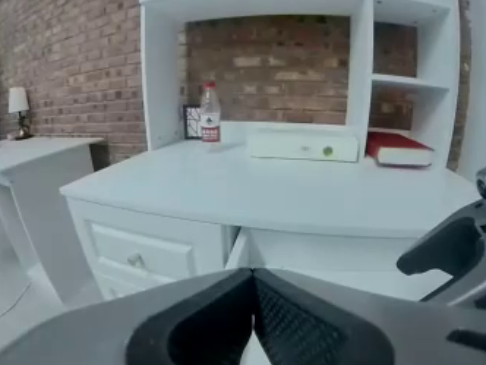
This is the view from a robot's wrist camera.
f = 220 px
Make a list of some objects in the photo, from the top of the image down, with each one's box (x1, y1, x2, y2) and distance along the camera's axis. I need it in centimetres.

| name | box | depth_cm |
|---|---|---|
| plastic bottle | [199, 82, 221, 142] | 68.0 |
| black picture frame | [182, 104, 201, 139] | 90.8 |
| white box | [246, 129, 359, 163] | 62.9 |
| red book | [364, 130, 433, 167] | 54.8 |

